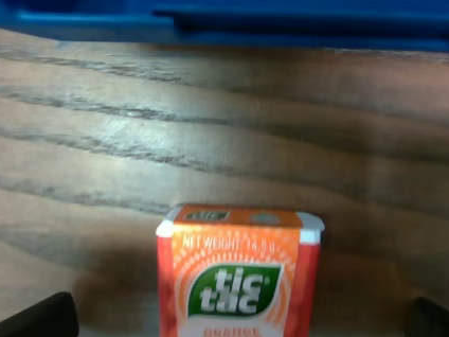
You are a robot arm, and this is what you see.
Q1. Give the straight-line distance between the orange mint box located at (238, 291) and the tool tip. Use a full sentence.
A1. Measured at the fingertips, my distance to the orange mint box located at (238, 291) is 0.021m.

